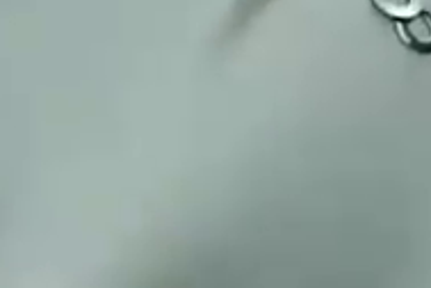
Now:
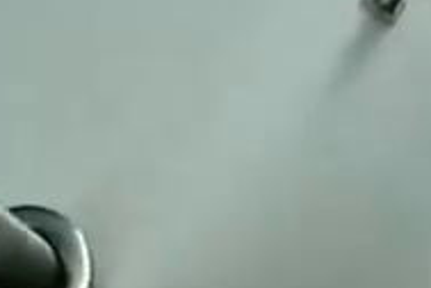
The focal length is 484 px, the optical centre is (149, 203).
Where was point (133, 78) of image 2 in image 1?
out of view
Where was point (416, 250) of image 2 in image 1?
[300, 254]
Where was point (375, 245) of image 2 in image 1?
[248, 253]
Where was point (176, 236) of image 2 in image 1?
[26, 256]
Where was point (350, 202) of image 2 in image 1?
[217, 206]
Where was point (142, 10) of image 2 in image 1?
out of view
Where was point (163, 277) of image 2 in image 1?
out of view
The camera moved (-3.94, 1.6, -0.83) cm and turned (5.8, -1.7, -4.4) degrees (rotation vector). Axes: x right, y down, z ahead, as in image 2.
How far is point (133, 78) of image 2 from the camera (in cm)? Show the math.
Match in image 1: out of view, so can't triangulate
Depth by eye ≈ 15.2 cm
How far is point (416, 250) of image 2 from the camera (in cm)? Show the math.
Match in image 1: (300, 254)
Lens distortion: too large to triangulate
Depth by eye ≈ 13.5 cm
